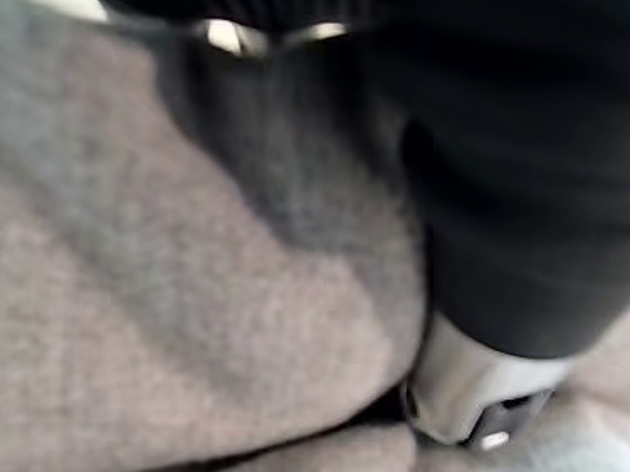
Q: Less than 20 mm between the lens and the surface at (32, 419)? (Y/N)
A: N
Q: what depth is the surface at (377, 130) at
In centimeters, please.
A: 7.8
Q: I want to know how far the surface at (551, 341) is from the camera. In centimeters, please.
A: 6.6
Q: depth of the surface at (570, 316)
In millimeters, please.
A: 63
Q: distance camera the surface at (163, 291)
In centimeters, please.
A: 6.6
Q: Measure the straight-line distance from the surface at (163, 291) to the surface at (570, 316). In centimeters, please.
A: 5.2
